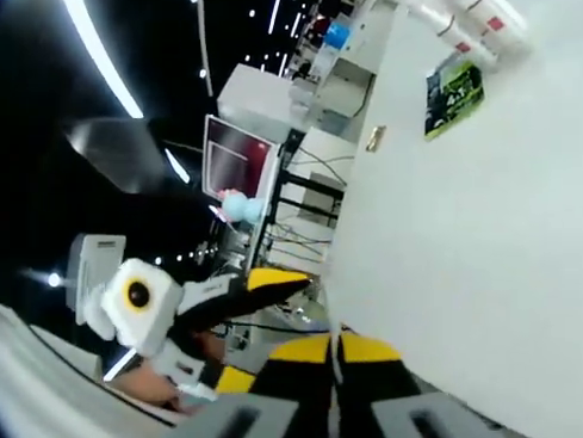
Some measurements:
Input: How far from the camera would you say the spot at (377, 242) is, in meters? Reply in plain English.
Output: The distance from the camera to the spot at (377, 242) is 0.358 m.
Input: The spot at (528, 309) is how far from the spot at (460, 55), in meters? Reply in plain English.
Output: Taking depth into account, the spot at (460, 55) and the spot at (528, 309) are 0.343 m apart.
Input: Tell me if the spot at (398, 251) is nearer to the camera than 0.5 m. (yes/no)
Output: yes
Input: Order the spot at (327, 68) and the spot at (460, 55) by distance to the camera: which is closest? Reply in plain English.
Output: Of the spot at (327, 68) and the spot at (460, 55), the shallower in depth is the spot at (460, 55).
